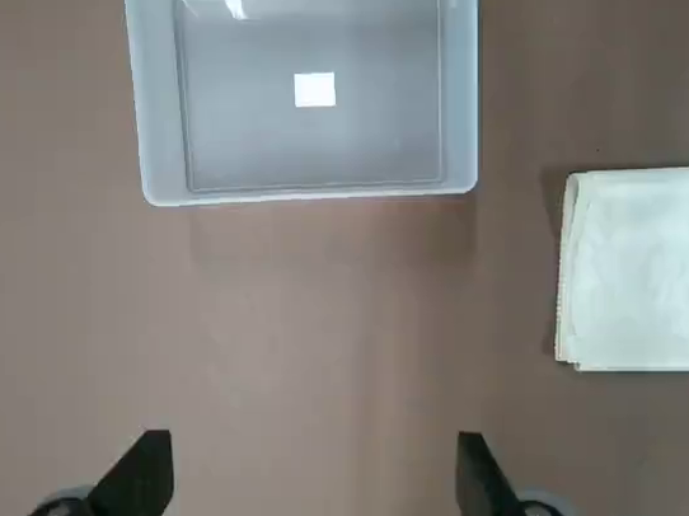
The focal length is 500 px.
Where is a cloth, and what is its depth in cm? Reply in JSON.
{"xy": [654, 242], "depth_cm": 56.9}
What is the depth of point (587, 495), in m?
0.628
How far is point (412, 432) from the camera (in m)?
0.616
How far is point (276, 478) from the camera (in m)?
0.626
